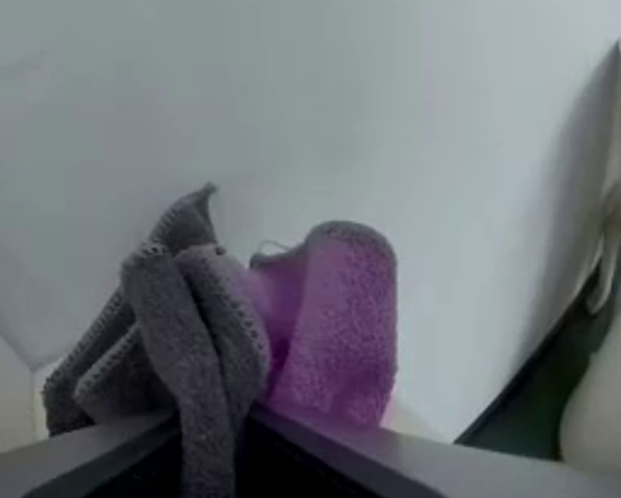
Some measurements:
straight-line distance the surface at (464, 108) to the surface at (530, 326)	23.7 inches.
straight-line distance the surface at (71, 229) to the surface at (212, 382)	3.8 inches.
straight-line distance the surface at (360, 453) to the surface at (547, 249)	24.0 inches.
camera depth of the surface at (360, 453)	2.9 inches.
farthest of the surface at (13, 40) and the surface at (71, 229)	The surface at (71, 229).
